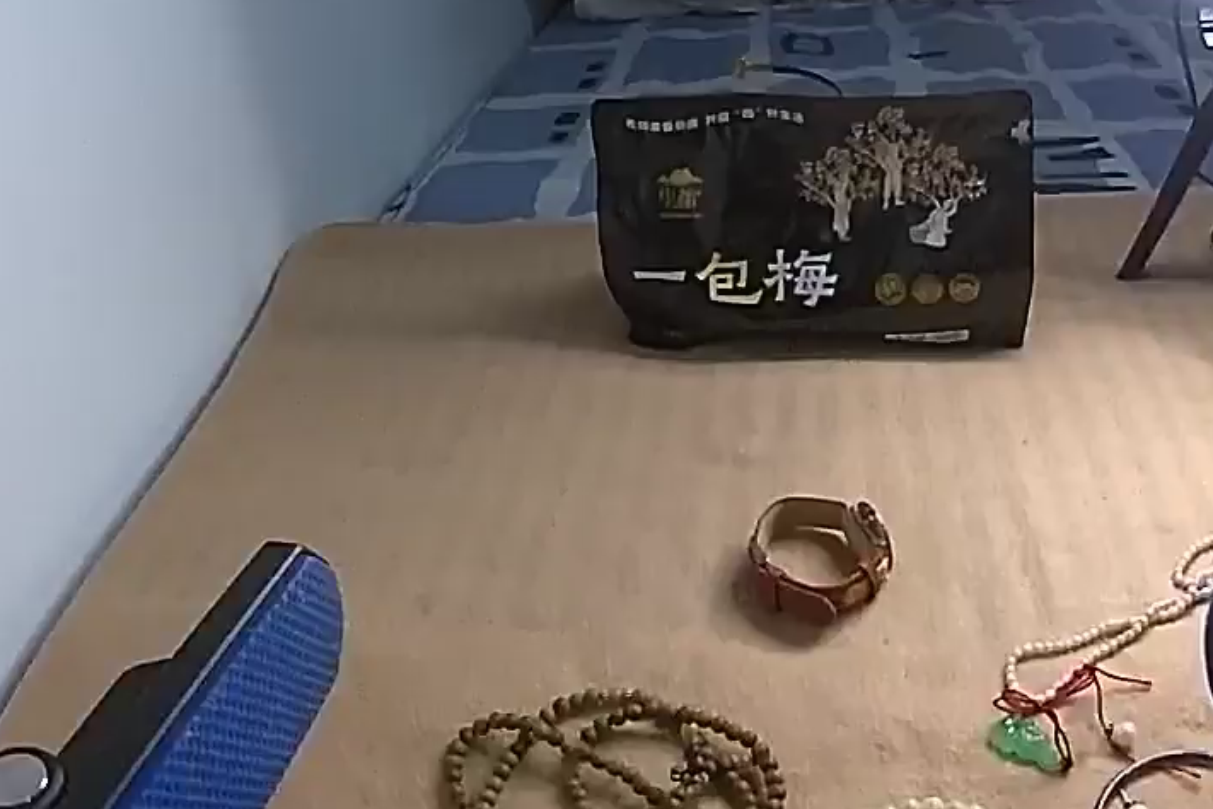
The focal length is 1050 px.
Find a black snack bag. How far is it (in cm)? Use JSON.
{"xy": [816, 227], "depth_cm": 55.8}
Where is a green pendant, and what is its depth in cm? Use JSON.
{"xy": [1027, 741], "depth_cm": 34.0}
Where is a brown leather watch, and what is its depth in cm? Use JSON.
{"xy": [821, 564], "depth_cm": 43.5}
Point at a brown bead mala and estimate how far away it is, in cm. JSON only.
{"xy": [616, 799], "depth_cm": 33.2}
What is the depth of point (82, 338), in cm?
45.9
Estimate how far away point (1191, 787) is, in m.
0.31
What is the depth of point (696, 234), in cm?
56.8
